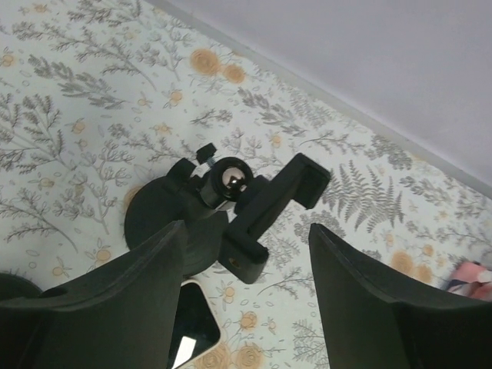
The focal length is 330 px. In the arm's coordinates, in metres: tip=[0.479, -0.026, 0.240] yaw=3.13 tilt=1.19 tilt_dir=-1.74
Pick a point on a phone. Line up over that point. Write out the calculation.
Phone: at (196, 328)
Going straight down, the gripper lands at: (242, 232)
Offset right in the image ≈ 0.027 m, after correcting for the viewing angle (in raw pixels, the point is left of the landing spot)
Offset up in the image ≈ -0.068 m
Image right, in the arm's axes = (cos(yaw), sin(yaw)) = (cos(3.13), sin(3.13)) = (-1.000, 0.012)
Image up, in the arm's axes = (-sin(yaw), cos(yaw)) = (-0.012, -1.000)
Move = offset right · image right + offset up · image up = 0.027 · (-1.000, 0.012) + (-0.068) · (-0.012, -1.000) = (-0.026, 0.068) m
Target = tip + move = (0.479, -0.026) + (-0.026, 0.068) = (0.453, 0.042) m
Length of the move = √((-0.026)² + 0.068²) = 0.073 m
Lined up to begin with (within 0.02 m)? 0.073 ≥ 0.02, so no
